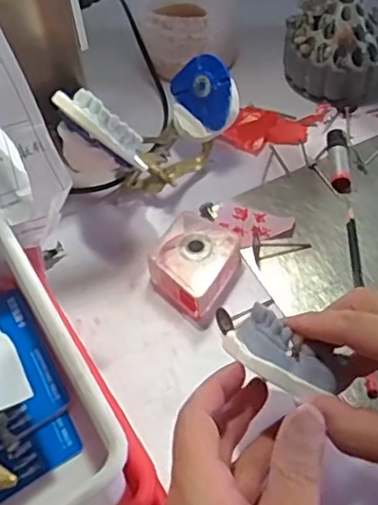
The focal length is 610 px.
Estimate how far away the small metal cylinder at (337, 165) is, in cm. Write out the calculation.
Edges: (334, 129), (343, 194)
Real size: about 5.8 cm
Apparent size = sqrt((343 - 334)^2 + (194 - 129)^2) = 66 px
Depth = focal length * real size / apparent size = 610 * 5.8 / 66 = 53.6 cm
